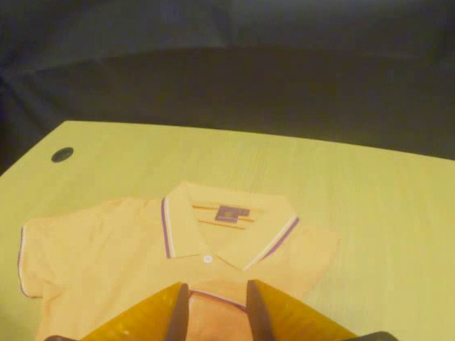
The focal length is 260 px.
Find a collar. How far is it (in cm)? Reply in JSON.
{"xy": [261, 239], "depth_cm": 29.1}
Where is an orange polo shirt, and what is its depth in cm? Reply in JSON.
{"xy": [206, 237], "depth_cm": 30.3}
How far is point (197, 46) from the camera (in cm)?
41.6
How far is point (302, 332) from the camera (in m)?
0.09
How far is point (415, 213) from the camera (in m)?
0.29
